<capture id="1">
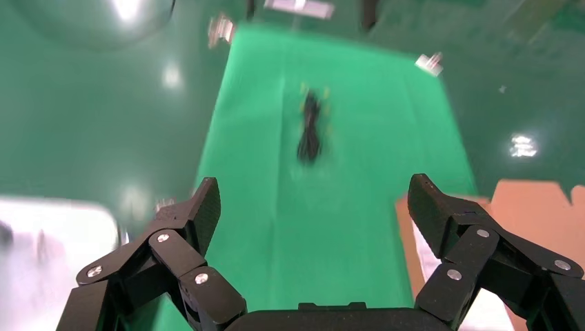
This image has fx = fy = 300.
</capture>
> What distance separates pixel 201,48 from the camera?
680 millimeters
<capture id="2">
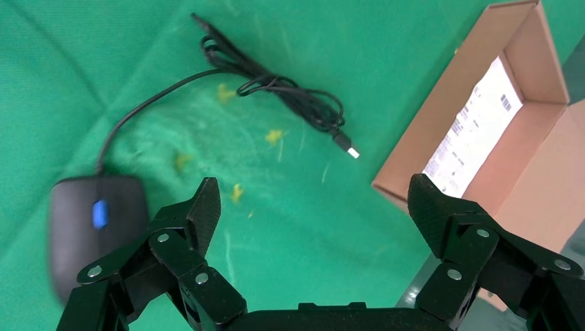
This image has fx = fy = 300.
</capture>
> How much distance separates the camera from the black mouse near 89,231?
200 millimeters
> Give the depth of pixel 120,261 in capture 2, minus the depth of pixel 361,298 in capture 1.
-387 millimeters
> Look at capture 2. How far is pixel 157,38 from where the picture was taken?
197 millimeters
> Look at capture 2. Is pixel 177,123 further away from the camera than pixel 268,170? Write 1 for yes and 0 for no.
0
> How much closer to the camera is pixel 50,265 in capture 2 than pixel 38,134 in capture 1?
296 millimeters
